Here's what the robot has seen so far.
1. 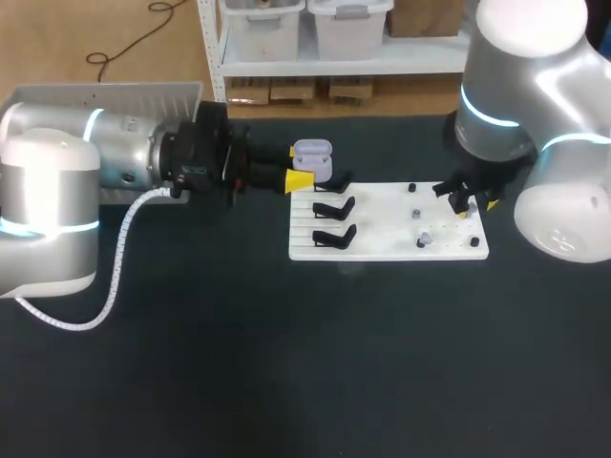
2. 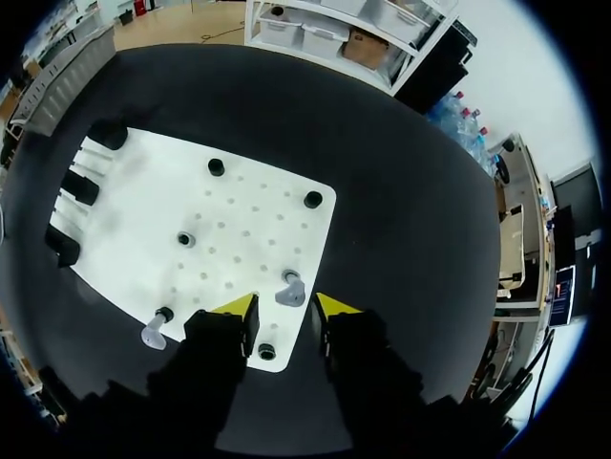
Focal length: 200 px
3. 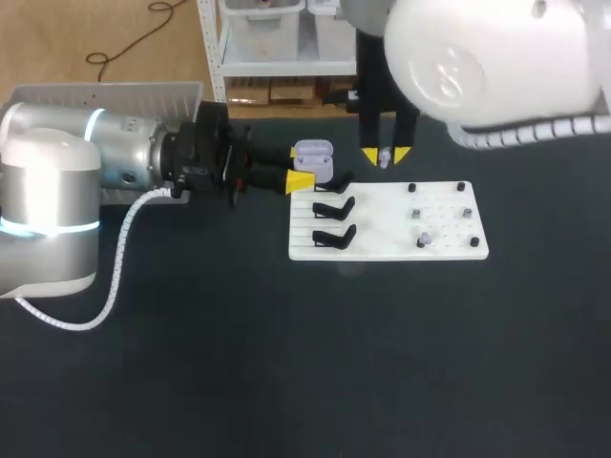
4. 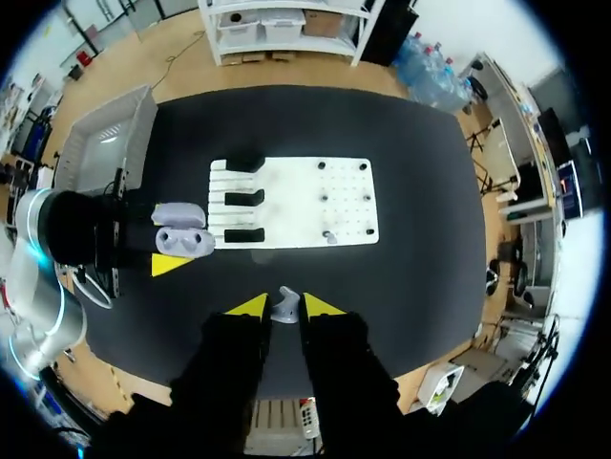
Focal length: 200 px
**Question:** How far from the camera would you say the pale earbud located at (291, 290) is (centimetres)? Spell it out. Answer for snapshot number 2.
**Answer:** Eleven centimetres

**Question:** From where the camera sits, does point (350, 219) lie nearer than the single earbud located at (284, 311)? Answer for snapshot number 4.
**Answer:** No

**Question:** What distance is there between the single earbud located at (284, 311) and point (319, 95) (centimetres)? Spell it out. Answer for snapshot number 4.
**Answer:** Forty-three centimetres

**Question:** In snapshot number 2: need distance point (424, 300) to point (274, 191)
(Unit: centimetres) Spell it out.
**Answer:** Nineteen centimetres

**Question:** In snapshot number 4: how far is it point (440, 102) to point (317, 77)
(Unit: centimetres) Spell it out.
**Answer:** One hundred centimetres

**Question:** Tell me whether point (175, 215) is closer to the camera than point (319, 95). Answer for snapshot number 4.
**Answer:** Yes

